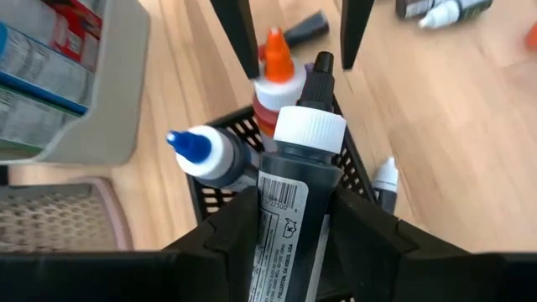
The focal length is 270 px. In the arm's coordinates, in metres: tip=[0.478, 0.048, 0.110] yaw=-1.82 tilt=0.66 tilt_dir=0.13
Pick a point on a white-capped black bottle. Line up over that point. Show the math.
White-capped black bottle: at (295, 184)
Going straight down, the gripper lands at: (295, 201)
Offset right in the image ≈ 0.003 m
Offset up in the image ≈ 0.004 m
Image right, in the arm's axes = (cos(yaw), sin(yaw)) = (cos(-1.82), sin(-1.82)) = (-0.247, -0.969)
Image up, in the arm's axes = (-sin(yaw), cos(yaw)) = (0.969, -0.247)
Move = offset right × image right + offset up × image up = 0.003 × (-0.247, -0.969) + 0.004 × (0.969, -0.247) = (0.003, -0.004) m
Goal = tip + move = (0.478, 0.048) + (0.003, -0.004) = (0.481, 0.044) m
Length of the move = √(0.003² + (-0.004)²) = 0.005 m
Already lined up (within 0.02 m)? 0.005 < 0.02, so yes
